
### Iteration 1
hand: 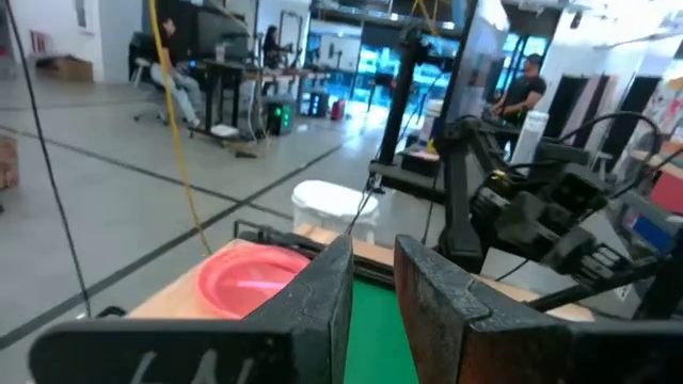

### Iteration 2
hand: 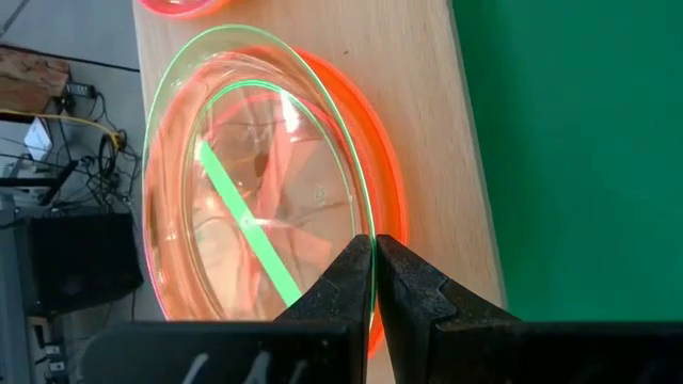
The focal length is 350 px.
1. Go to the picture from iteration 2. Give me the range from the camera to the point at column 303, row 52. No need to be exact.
14 centimetres
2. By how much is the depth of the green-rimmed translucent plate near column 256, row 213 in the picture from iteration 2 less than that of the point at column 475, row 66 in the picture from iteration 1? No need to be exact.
97 centimetres
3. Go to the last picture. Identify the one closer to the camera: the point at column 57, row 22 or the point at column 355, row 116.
The point at column 355, row 116
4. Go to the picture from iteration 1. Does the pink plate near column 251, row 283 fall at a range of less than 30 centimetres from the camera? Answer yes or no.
No
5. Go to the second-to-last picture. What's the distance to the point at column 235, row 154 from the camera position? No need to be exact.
401 centimetres
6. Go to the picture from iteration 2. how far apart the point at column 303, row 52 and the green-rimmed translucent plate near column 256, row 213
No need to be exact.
7 centimetres
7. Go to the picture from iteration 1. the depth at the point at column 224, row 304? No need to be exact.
40 centimetres
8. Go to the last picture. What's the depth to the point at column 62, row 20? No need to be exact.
247 centimetres
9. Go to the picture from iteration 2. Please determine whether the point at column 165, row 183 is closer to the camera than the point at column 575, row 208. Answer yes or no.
Yes
